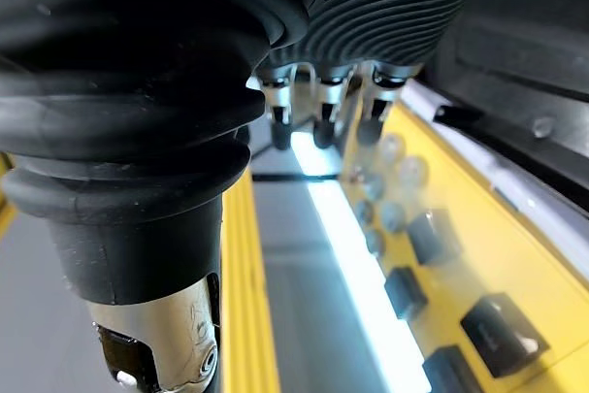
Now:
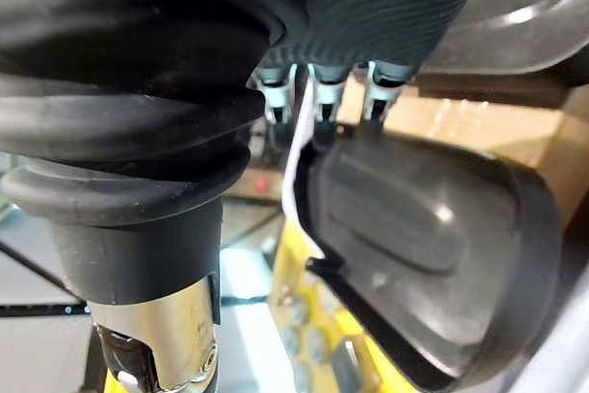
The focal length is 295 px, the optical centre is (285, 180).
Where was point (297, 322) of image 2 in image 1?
[370, 197]
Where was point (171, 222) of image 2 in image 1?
on the gripper
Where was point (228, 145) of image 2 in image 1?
on the gripper
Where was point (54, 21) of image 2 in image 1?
on the gripper
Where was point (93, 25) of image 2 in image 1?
on the gripper
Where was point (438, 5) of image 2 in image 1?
on the gripper
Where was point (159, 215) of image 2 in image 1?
on the gripper
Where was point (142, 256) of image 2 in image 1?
on the gripper
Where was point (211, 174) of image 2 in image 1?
on the gripper
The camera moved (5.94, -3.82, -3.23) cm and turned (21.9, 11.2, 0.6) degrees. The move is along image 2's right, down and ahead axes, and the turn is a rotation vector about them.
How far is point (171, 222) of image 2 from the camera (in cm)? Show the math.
In image 1: it moves with the camera, so can't triangulate
Depth by eye ≈ 6.4 cm
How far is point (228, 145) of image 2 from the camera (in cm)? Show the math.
In image 1: it moves with the camera, so can't triangulate
Depth by eye ≈ 7.0 cm
